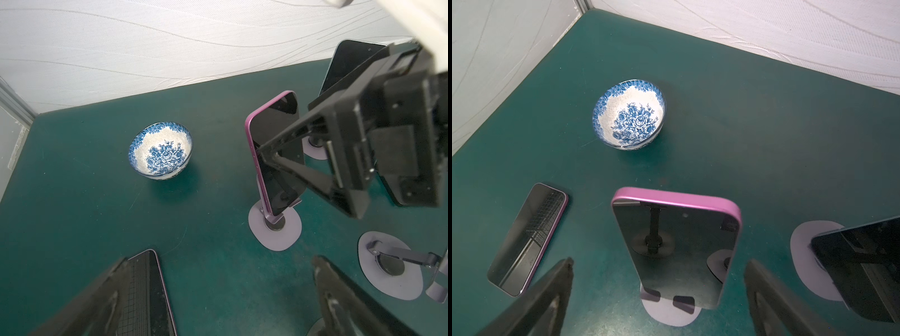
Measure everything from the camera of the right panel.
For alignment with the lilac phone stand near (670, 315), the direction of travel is right.
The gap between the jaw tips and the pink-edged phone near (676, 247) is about 1.1 in.
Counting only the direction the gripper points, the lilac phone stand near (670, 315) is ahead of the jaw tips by 2.6 in.
